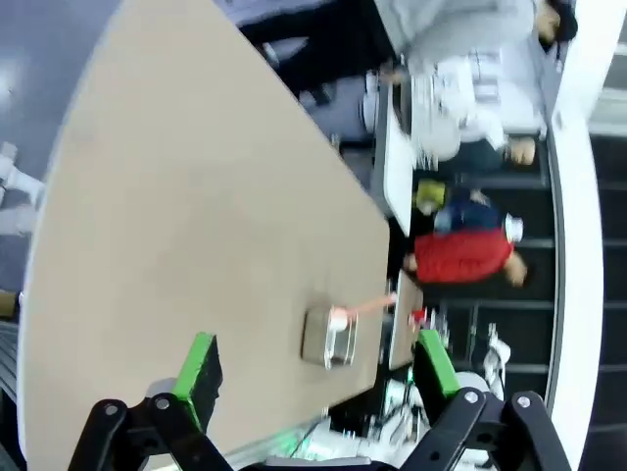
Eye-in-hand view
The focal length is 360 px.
The surface at (494,313) vs the surface at (394,362), which is nearer the lens?
surface at (394,362)
The surface at (147,62) — depth in meters?
0.32
Depth estimate for the surface at (529,199), please. Use meters.
3.49
Can you tell how far the surface at (538,222) is from the camera in meters?
3.40
what depth is the surface at (523,179) at
Use meters.
3.58
Can you estimate how far the surface at (538,222) is from the surface at (394,362) in meters?
2.55
